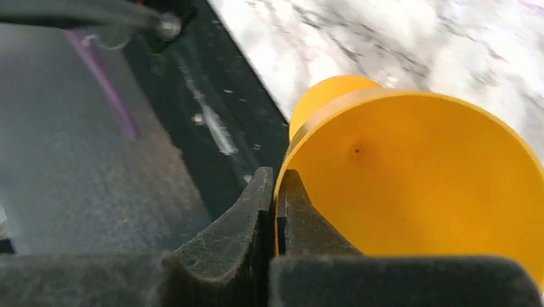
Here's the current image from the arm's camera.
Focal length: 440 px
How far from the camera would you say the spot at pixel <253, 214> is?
Approx. 101 mm.
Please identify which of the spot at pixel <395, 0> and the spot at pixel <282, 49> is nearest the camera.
The spot at pixel <395, 0>.
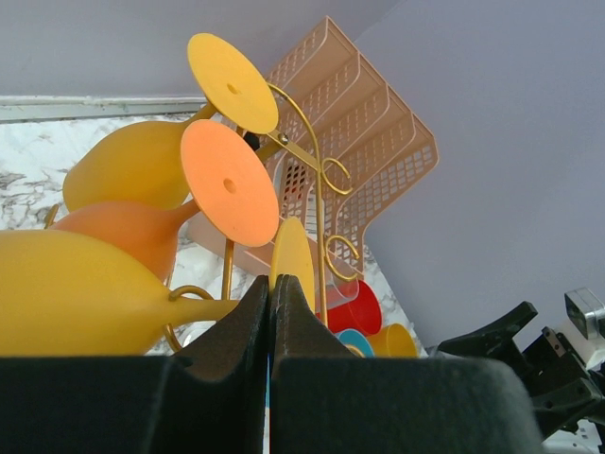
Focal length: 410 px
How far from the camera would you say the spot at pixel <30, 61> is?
Approx. 481 mm.
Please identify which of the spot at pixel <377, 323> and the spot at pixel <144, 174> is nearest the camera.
The spot at pixel <144, 174>.
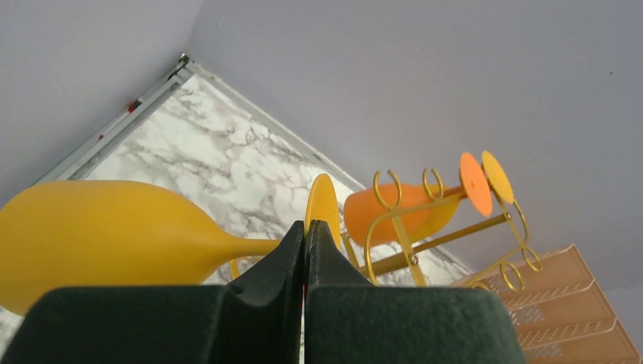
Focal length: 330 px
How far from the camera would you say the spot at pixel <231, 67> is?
Approx. 671 mm.
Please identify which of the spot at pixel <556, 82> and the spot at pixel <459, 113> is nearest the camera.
The spot at pixel <556, 82>.
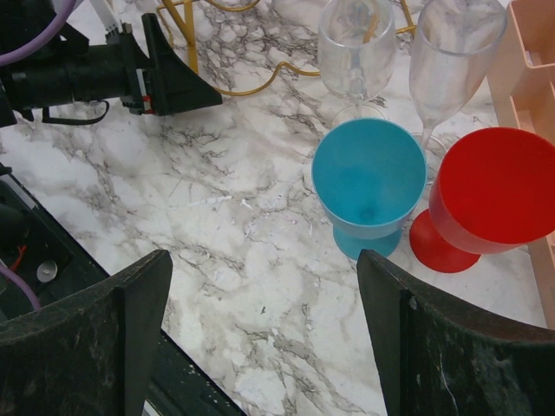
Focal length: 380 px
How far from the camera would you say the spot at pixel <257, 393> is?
Approx. 392 mm.
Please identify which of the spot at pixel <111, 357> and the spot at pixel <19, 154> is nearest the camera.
The spot at pixel <111, 357>.
